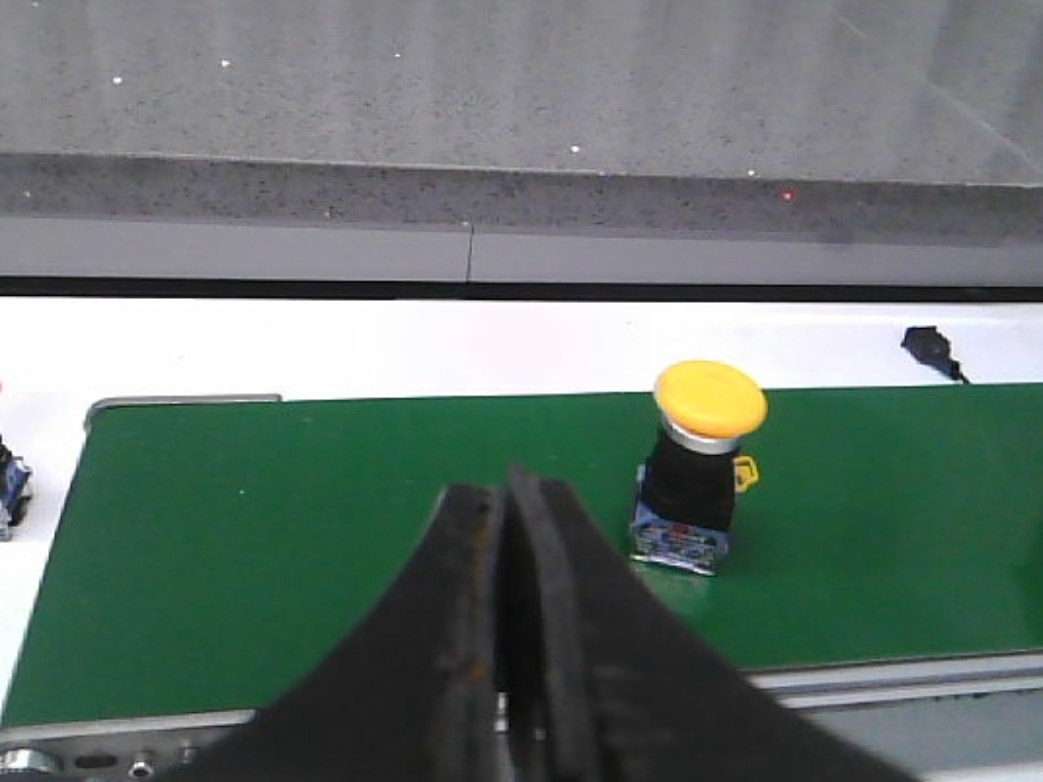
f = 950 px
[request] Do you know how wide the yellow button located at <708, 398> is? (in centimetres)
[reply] Something like 3.8 cm.
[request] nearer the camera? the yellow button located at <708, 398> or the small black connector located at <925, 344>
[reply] It looks like the yellow button is nearer.
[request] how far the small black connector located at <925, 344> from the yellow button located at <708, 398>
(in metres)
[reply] Roughly 0.342 m.
